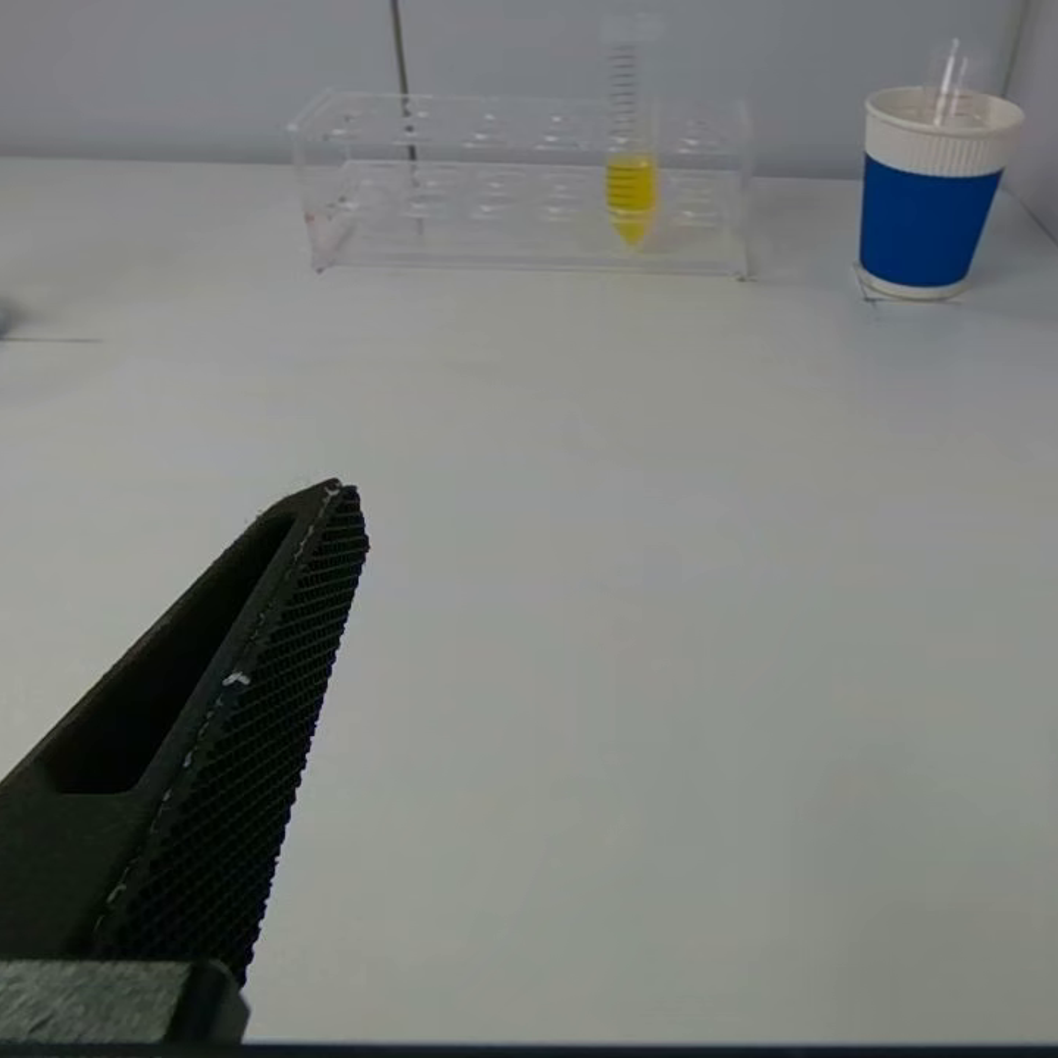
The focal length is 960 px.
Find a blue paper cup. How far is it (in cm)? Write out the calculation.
Pixel: (933, 163)
Opposite edges: (926, 299), (943, 125)
Span in the image = sqrt((943 - 926)^2 + (299 - 125)^2) = 175 px
Real span: about 8.8 cm
Distance from the camera = focal length * real span / span in the image = 960 * 8.8 / 175 = 48.3 cm
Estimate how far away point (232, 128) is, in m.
0.65
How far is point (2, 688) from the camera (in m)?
0.28
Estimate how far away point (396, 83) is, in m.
0.64
